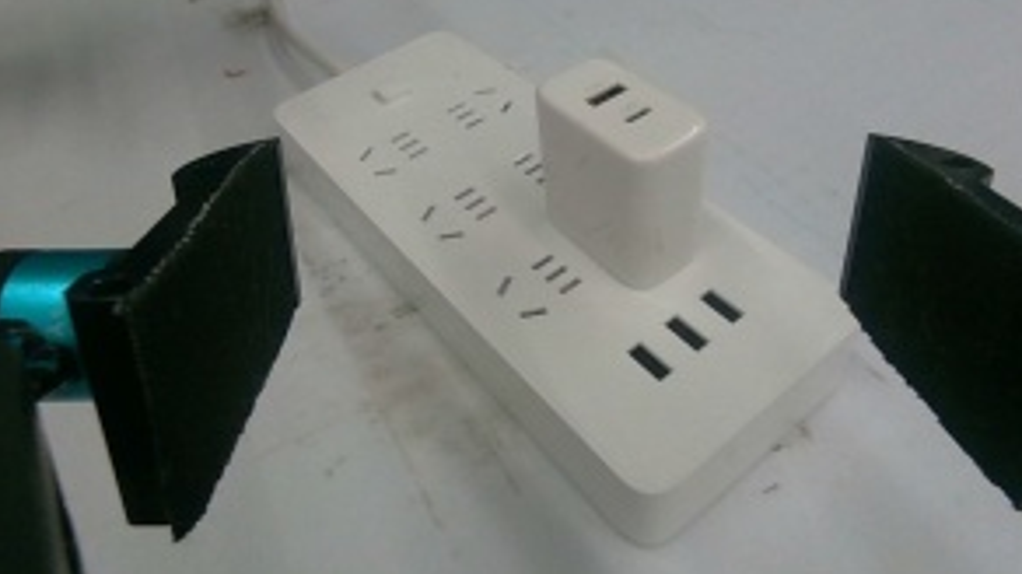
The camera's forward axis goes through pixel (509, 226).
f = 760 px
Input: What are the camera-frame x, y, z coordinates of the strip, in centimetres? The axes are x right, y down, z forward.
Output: 4.4, 4.1, 19.5
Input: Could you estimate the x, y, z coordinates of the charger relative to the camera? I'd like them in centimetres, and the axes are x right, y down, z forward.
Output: 2.9, -0.9, 20.0
